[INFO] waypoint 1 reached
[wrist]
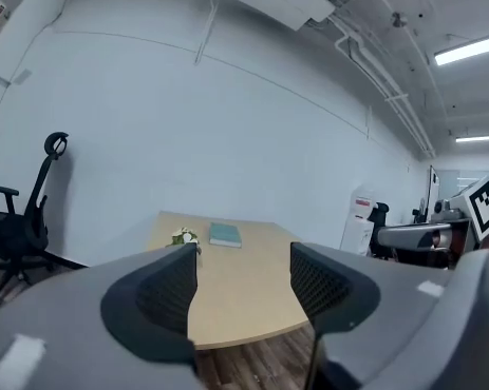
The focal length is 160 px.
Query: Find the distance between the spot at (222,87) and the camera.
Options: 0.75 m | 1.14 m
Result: 1.14 m
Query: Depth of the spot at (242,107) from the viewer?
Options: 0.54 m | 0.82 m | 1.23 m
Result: 1.23 m
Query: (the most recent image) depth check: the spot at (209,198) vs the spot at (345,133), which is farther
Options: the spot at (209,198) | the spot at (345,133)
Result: the spot at (345,133)
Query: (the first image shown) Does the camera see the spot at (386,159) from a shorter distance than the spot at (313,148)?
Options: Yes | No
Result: No
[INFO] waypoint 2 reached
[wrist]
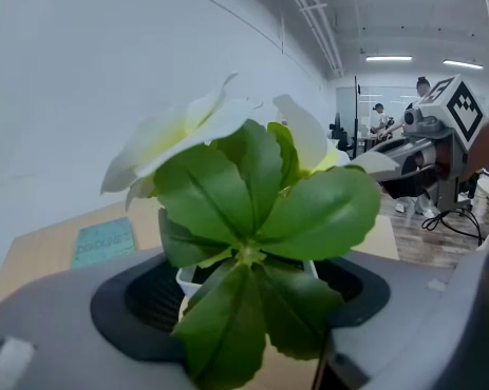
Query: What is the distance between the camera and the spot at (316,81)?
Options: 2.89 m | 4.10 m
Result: 2.89 m
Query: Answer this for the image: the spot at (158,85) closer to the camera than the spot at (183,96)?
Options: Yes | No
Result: Yes
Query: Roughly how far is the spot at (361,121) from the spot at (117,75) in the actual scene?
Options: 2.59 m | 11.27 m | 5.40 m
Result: 5.40 m
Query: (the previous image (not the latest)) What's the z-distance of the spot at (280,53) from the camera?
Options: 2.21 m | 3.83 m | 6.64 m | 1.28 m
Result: 1.28 m
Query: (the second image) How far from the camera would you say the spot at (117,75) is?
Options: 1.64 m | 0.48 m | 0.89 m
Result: 0.48 m
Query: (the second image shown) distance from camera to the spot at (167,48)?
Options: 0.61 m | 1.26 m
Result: 0.61 m
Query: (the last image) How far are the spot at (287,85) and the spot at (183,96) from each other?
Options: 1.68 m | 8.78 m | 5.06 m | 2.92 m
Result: 1.68 m
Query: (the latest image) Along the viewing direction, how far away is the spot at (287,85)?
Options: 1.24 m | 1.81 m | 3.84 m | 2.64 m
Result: 1.81 m
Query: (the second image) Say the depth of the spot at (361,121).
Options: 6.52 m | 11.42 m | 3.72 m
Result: 3.72 m
